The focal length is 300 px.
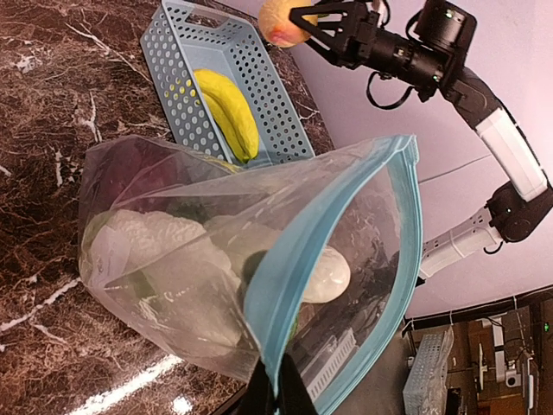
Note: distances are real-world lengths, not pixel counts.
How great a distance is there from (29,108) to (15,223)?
126 mm

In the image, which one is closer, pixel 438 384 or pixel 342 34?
pixel 342 34

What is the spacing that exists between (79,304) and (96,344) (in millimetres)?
41

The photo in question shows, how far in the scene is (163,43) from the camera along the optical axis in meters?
0.336

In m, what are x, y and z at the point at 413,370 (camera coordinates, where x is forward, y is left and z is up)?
(0.704, -0.421, -0.470)

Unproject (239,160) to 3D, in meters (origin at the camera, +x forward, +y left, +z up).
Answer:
(0.453, 0.045, 0.074)

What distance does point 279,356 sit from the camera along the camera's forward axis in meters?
0.078

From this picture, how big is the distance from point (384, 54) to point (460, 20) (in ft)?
0.365

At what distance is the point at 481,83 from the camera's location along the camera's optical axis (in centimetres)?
28.6

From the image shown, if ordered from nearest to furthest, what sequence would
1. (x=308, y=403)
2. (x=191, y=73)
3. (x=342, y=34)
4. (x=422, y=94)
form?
1. (x=308, y=403)
2. (x=342, y=34)
3. (x=191, y=73)
4. (x=422, y=94)

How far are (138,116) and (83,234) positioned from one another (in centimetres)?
17.3

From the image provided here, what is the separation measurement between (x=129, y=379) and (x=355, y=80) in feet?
2.780

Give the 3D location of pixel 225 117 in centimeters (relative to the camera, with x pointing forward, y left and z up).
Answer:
(42.4, 6.4, 13.6)

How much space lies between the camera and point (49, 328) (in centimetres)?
20.0

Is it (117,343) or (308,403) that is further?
(117,343)

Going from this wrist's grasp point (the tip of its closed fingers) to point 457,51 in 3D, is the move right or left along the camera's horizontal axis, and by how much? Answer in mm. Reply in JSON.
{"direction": "right", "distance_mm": 231}

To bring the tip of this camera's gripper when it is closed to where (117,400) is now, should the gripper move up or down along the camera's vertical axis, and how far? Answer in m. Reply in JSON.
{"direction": "down", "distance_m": 0.132}

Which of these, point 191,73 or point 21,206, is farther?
point 191,73

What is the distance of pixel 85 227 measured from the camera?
0.824 ft

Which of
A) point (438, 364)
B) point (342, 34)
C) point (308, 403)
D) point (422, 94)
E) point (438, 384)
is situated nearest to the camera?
point (308, 403)

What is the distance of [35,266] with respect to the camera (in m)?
0.208

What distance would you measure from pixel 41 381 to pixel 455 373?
16.431ft

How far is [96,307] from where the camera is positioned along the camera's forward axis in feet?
0.792

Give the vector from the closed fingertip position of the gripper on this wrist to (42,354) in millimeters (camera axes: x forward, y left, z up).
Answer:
(93, 202, -75)

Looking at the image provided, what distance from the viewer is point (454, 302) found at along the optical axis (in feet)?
2.381

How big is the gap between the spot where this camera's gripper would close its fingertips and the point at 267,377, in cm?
1.9

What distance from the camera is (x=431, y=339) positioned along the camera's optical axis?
2.591 feet
